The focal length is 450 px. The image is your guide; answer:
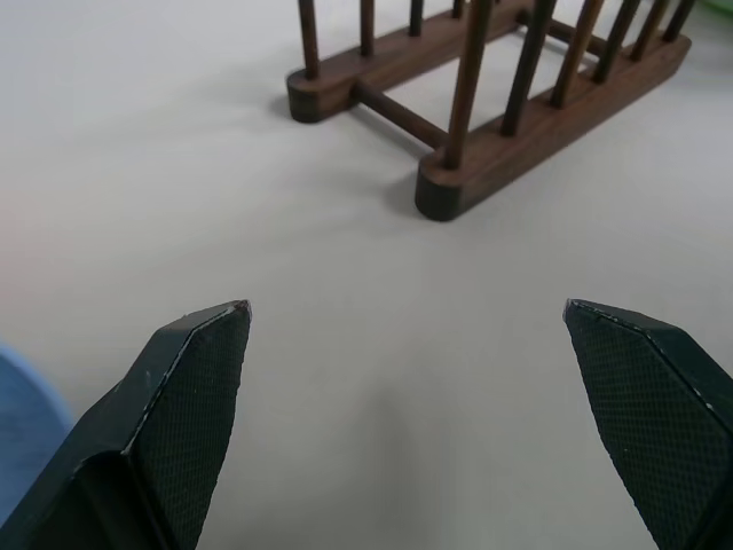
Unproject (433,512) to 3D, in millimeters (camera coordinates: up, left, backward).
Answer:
(-58, -17, -112)

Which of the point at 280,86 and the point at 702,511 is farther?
the point at 280,86

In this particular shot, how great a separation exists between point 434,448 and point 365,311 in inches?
1.95

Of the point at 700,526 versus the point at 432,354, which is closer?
the point at 700,526

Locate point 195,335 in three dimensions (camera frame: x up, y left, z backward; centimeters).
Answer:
(-1.0, 2.9, -7.6)

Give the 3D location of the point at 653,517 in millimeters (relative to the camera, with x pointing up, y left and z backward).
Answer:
(-38, -46, -71)

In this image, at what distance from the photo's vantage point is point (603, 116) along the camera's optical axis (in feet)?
0.745

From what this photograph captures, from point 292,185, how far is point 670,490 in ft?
0.536

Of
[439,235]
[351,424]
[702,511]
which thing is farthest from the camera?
[439,235]

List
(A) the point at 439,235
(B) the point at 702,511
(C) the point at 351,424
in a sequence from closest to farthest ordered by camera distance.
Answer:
1. (B) the point at 702,511
2. (C) the point at 351,424
3. (A) the point at 439,235

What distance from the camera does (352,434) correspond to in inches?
4.82

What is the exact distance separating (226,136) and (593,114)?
0.178m

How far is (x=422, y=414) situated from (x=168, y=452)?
3.12 inches

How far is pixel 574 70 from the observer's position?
0.198 metres

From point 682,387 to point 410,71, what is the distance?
22.8 cm

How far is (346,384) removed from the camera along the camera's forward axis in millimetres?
132

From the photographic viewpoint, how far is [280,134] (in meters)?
0.215

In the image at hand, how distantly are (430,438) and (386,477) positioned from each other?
0.64 inches

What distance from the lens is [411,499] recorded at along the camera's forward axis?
11.4 centimetres

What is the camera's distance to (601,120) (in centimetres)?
22.9

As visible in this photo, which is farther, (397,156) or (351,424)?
(397,156)

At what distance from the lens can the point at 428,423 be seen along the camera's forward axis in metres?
0.127

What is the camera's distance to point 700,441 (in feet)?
0.203
